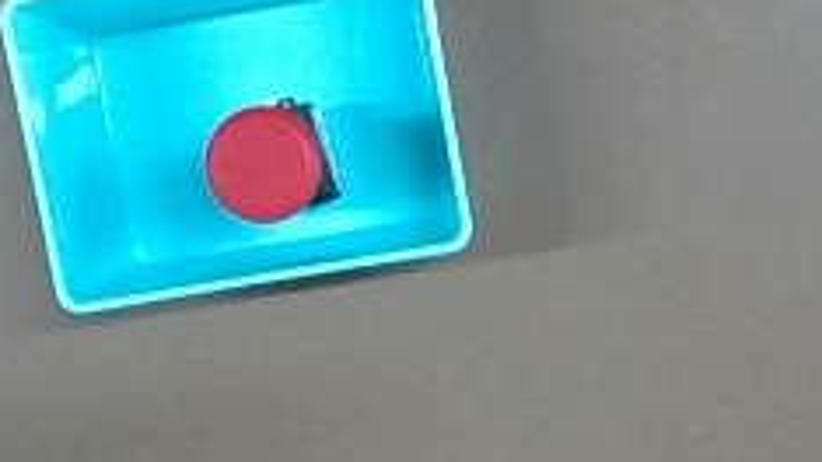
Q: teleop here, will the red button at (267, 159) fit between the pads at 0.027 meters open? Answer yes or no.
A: no
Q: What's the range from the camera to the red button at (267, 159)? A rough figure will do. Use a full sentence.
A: The distance from the camera to the red button at (267, 159) is 0.45 meters.
